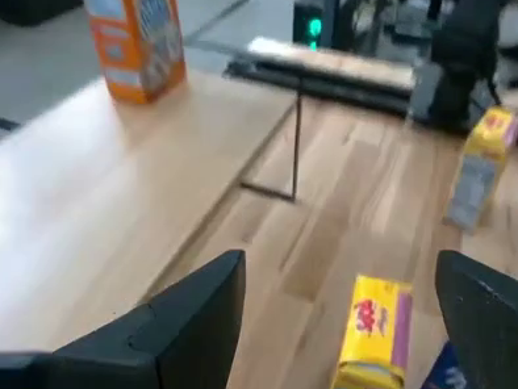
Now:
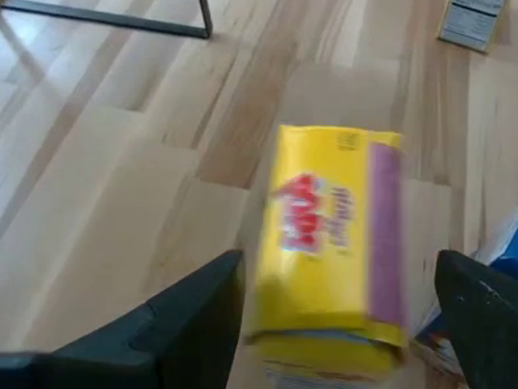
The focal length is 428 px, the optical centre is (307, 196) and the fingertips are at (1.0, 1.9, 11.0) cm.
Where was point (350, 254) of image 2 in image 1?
[385, 336]
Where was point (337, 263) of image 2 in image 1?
[380, 339]
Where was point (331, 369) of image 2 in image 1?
[370, 387]
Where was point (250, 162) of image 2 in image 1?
[314, 284]
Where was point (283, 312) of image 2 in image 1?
[352, 355]
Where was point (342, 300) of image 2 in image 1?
[380, 354]
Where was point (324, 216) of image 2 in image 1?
[375, 319]
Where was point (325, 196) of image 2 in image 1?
[376, 310]
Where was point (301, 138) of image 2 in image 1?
[366, 280]
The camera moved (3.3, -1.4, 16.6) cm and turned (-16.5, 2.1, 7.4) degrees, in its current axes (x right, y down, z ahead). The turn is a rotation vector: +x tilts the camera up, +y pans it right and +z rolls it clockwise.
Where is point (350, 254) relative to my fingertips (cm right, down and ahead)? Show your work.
Same point in image 1: (385, 336)
Lens distortion: small
Without the rotation = (385, 336) rotated by (16.5, -2.1, -7.4) degrees = (374, 198)
Shift in y = 198 − 254 = -56 px
Pixels from centre = 198 − 196 = 2 px
Depth = (focal length × move down − pixels from centre × move ahead) ÷ shift = (428 × (-1.4) − 2 × 16.6) ÷ (-56) = (-599.2 − 33.2) ÷ (-56) = -632.4 ÷ (-56) = 11.3 cm
Right of the camera = (x − centre x) × depth ÷ focal length = (350 − 307) × 11.3 ÷ 428 = 1.1 cm
Down from the camera = (y − centre y) × depth ÷ focal length = (254 − 196) × 11.3 ÷ 428 = 1.5 cm
From the fingertips = (right, down, depth) − fingertips = (1.1, 1.5, 11.3) − (1.0, 1.9, 11.0) = (0.1, -0.4, 0.3) cm
Between the fingers? yes
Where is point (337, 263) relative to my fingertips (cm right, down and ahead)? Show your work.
Same point in image 1: (380, 339)
Lens distortion: small
Without the rotation = (380, 339) rotated by (16.5, -2.1, -7.4) degrees = (370, 202)
Shift in y = 202 − 263 = -61 px
Pixels from centre = 202 − 196 = 6 px
Depth = (focal length × move down − pixels from centre × move ahead) ÷ shift = (428 × (-1.4) − 6 × 16.6) ÷ (-61) = (-599.2 − 99.6) ÷ (-61) = -698.8 ÷ (-61) = 11.5 cm
Right of the camera = (x − centre x) × depth ÷ focal length = (337 − 307) × 11.5 ÷ 428 = 0.8 cm
Down from the camera = (y − centre y) × depth ÷ focal length = (263 − 196) × 11.5 ÷ 428 = 1.8 cm
From the fingertips = (right, down, depth) − fingertips = (0.8, 1.8, 11.5) − (1.0, 1.9, 11.0) = (-0.2, -0.1, 0.5) cm
Between the fingers? maybe
